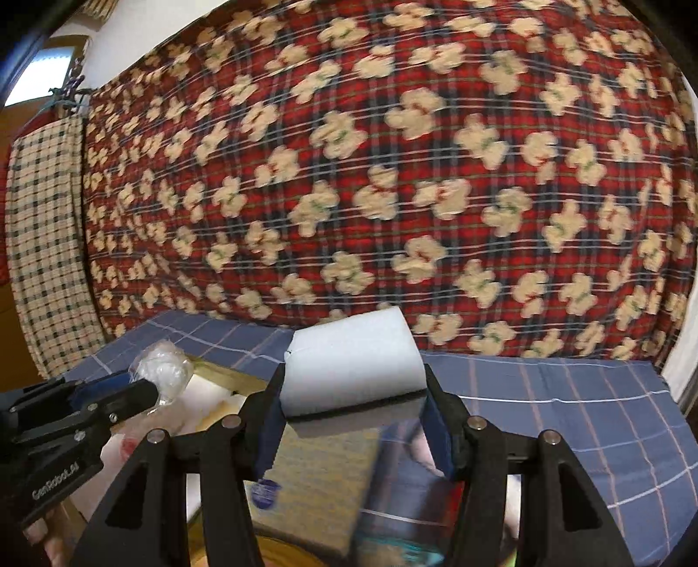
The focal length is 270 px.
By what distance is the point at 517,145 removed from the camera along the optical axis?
0.882 ft

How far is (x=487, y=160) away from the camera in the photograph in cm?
29.1

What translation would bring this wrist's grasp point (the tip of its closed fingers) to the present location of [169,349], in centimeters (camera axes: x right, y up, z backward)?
(-12.3, 0.4, -1.8)

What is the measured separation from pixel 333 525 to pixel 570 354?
46.9 centimetres

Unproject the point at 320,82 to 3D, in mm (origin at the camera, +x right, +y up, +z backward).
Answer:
(-46, 320, -296)

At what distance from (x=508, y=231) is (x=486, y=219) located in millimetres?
40

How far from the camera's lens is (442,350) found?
434 millimetres

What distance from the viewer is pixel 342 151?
326 millimetres

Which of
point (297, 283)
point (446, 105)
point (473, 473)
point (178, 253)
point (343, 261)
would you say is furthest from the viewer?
point (178, 253)

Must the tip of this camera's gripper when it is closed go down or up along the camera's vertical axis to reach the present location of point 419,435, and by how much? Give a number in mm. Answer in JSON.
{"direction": "down", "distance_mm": 100}

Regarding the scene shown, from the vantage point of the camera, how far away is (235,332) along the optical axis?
0.495 meters

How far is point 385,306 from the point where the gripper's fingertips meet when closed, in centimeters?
29.7

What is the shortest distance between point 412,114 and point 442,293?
0.859 feet

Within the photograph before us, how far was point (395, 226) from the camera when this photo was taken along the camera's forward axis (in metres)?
0.361

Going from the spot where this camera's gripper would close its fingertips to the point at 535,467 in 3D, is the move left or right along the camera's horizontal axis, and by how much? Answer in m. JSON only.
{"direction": "right", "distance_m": 0.054}

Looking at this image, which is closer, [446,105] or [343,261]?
[446,105]

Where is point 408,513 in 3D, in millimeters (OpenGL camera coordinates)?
(50, -190, -179)

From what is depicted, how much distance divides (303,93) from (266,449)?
0.427m

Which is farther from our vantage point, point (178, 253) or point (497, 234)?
point (178, 253)

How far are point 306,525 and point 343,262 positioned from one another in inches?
13.44

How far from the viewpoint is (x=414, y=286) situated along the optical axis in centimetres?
39.4

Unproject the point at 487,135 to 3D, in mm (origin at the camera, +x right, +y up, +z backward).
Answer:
(181, 221, -276)

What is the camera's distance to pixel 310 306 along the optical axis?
17.88 inches

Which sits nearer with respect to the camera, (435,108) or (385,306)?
(435,108)

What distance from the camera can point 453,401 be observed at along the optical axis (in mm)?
88

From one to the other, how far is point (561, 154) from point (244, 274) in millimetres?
558

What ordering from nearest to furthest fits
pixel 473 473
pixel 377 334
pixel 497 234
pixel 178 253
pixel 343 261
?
pixel 473 473
pixel 377 334
pixel 497 234
pixel 343 261
pixel 178 253
